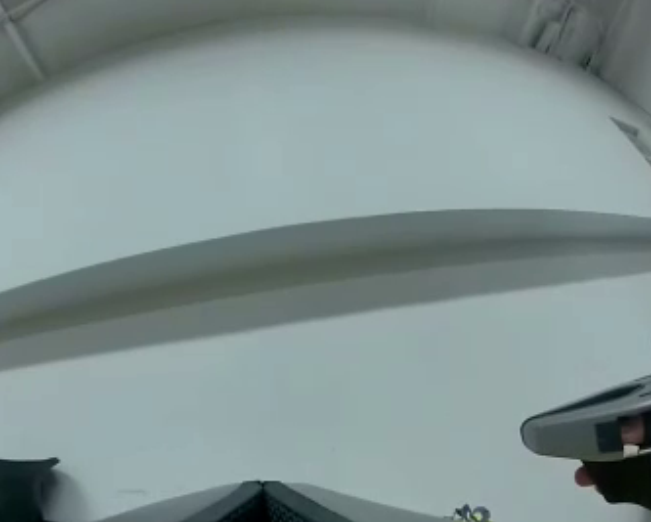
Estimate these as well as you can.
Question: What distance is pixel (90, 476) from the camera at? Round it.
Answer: ~41 cm

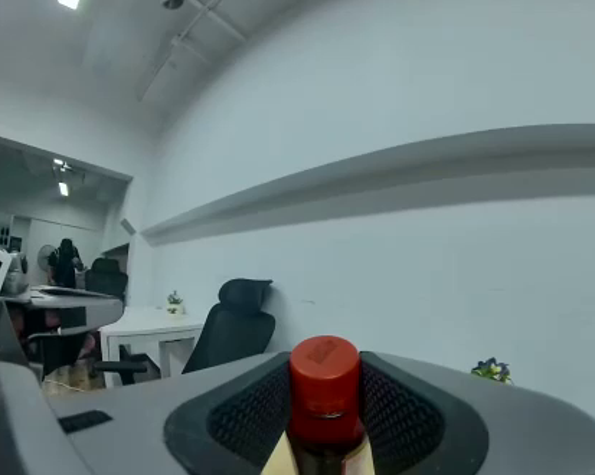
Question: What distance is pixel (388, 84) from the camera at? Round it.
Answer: ~64 cm

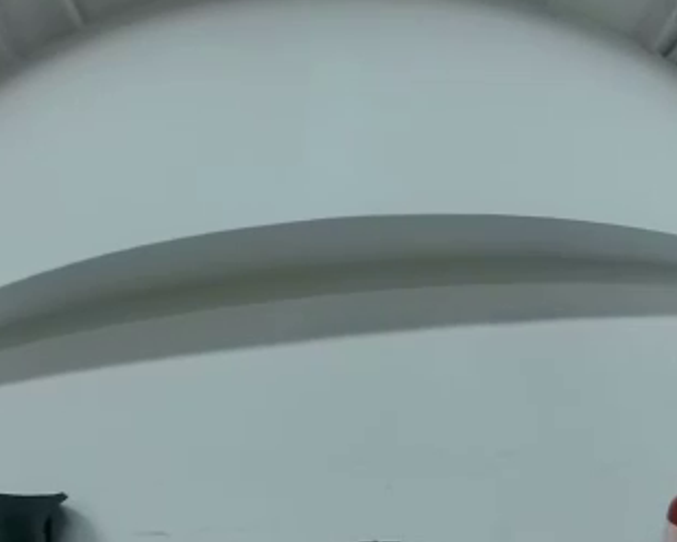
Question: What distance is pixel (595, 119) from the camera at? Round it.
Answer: ~83 cm

